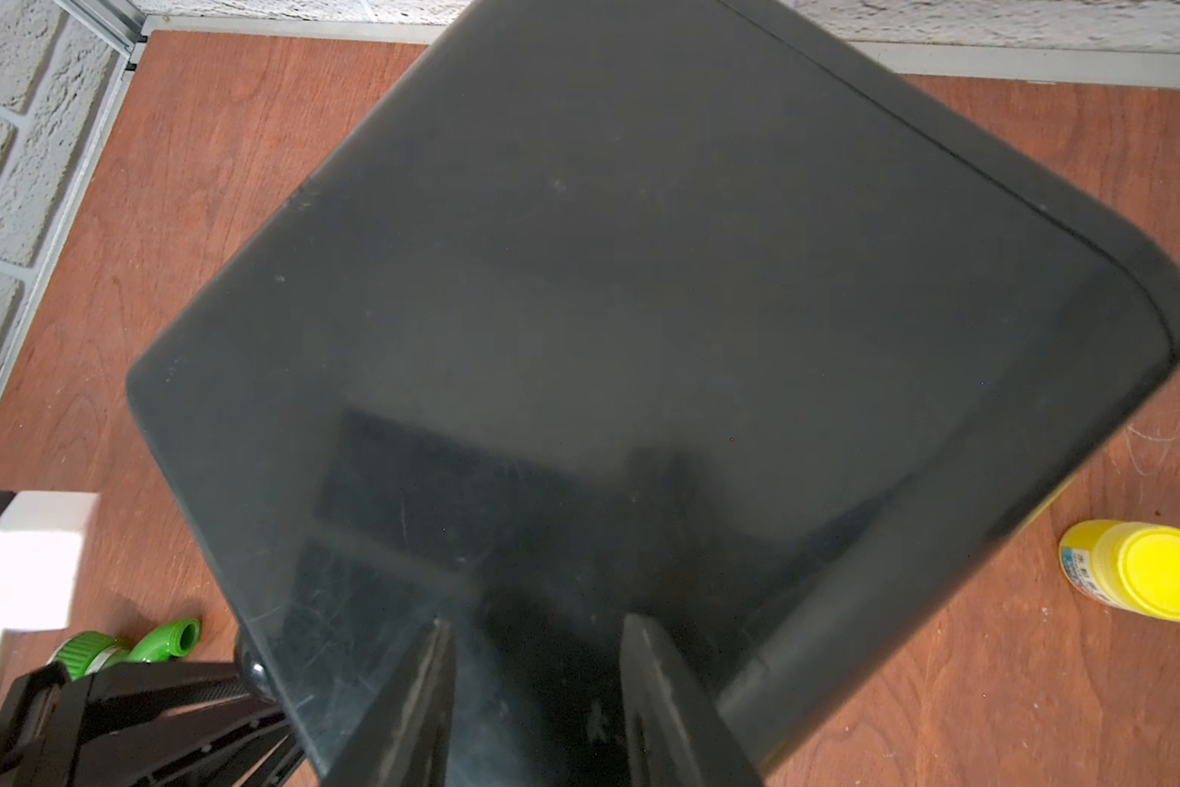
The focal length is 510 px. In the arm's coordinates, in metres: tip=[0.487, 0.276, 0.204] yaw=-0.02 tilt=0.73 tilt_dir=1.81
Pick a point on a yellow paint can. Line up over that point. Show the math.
Yellow paint can: at (1139, 566)
Going straight down, the gripper lands at: (551, 653)
Offset right in the image ≈ 0.203 m
Offset up in the image ≈ 0.006 m
Image right, in the arm's axes = (cos(yaw), sin(yaw)) = (cos(-0.02), sin(-0.02)) = (1.000, -0.020)
Image up, in the arm's axes = (-sin(yaw), cos(yaw)) = (0.020, 1.000)
Move = offset right × image right + offset up × image up = 0.203 × (1.000, -0.020) + 0.006 × (0.020, 1.000) = (0.203, 0.002) m
New position = tip + move = (0.487, 0.276) + (0.203, 0.002) = (0.690, 0.278) m
Distance to move = √(0.203² + 0.002²) = 0.203 m
Lined up before moving (within 0.02 m)? 0.203 ≥ 0.02, so no
